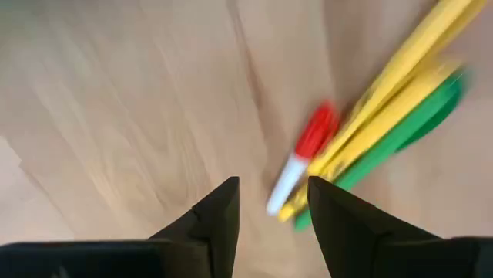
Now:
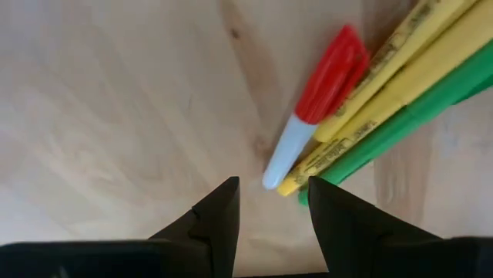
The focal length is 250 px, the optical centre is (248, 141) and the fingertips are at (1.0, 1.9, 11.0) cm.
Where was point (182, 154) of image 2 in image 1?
[207, 181]
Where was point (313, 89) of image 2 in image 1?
[307, 135]
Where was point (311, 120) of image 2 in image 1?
[306, 155]
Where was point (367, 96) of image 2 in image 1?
[341, 144]
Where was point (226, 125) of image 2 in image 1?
[243, 160]
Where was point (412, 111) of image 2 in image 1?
[370, 155]
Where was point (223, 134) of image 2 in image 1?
[240, 167]
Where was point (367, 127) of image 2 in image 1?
[341, 165]
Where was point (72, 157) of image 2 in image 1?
[117, 175]
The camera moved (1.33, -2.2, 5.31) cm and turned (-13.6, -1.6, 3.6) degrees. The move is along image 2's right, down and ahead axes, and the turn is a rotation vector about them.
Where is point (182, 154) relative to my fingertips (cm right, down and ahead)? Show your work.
Match in image 1: (207, 181)
Lens distortion: small
With the camera's turn undone = (207, 181) rotated by (13.6, 1.6, -3.6) degrees = (215, 124)
Parallax in x = 215 - 182 = 33 px
Pixels from centre = 215 - 248 = -33 px
Depth = (focal length · move right - pixels from centre · move ahead) / parallax = (250 · 1.33 - (-33) · 5.31) / 33 = (332.5 - (-175.23)) / 33 = 507.73 / 33 = 15.4 cm
Right of the camera = (x - centre x) · depth / focal length = (182 - 248) · 15.4 / 250 = -4.1 cm
Down from the camera = (y - centre y) · depth / focal length = (154 - 141) · 15.4 / 250 = 0.8 cm
From the fingertips = (right, down, depth) - fingertips = (-4.1, 0.8, 15.4) - (1.0, 1.9, 11.0) = (-5.1, -1.1, 4.4) cm
Is that point where the fingertips would close? no
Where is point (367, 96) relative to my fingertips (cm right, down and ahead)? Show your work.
Match in image 1: (341, 144)
Lens distortion: small
With the camera's turn undone = (341, 144) rotated by (13.6, 1.6, -3.6) degrees = (350, 77)
Parallax in y = 77 - 96 = -19 px
Pixels from centre = 77 - 141 = -64 px
Depth = (focal length · move down - pixels from centre · move ahead) / parallax = (250 · (-2.2) - (-64) · 5.31) / (-19) = (-550 - (-339.84)) / (-19) = -210.16 / (-19) = 11.1 cm
Right of the camera = (x - centre x) · depth / focal length = (367 - 248) · 11.1 / 250 = 5.3 cm
Down from the camera = (y - centre y) · depth / focal length = (96 - 141) · 11.1 / 250 = -2.0 cm
From the fingertips = (right, down, depth) - fingertips = (5.3, -2.0, 11.1) - (1.0, 1.9, 11.0) = (4.3, -3.9, 0.1) cm
Is that point where the fingertips would close? no
